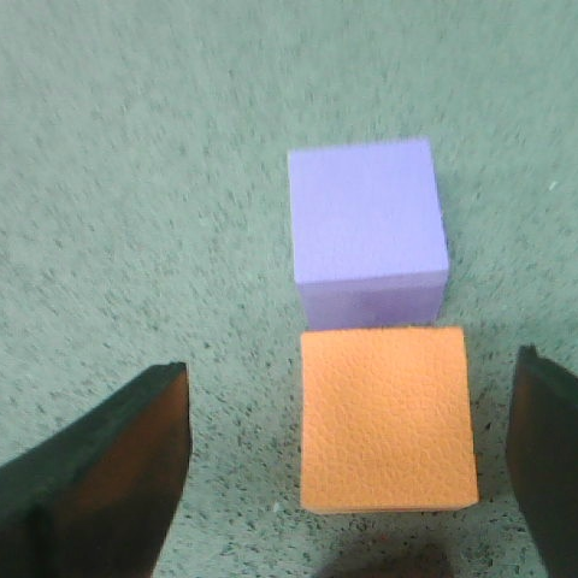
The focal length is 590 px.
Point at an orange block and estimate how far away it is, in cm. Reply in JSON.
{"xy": [387, 414], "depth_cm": 20.3}
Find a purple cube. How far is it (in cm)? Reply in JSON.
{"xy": [369, 235], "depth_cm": 23.5}
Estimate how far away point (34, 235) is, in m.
0.311
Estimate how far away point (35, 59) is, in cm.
36.3
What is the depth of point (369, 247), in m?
0.233
